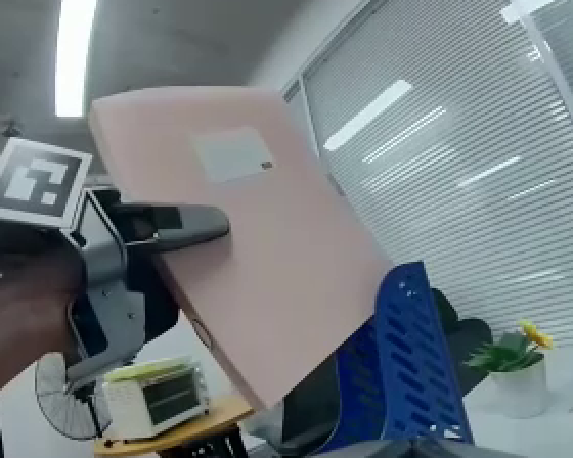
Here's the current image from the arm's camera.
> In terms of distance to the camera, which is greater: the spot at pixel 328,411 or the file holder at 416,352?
The spot at pixel 328,411
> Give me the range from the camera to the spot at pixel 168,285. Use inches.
10.8 inches
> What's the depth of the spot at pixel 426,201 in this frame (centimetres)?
105.9 centimetres
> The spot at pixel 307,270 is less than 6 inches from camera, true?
No
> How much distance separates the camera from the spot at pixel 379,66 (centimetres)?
129.3 centimetres
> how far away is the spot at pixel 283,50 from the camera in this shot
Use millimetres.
2018 millimetres
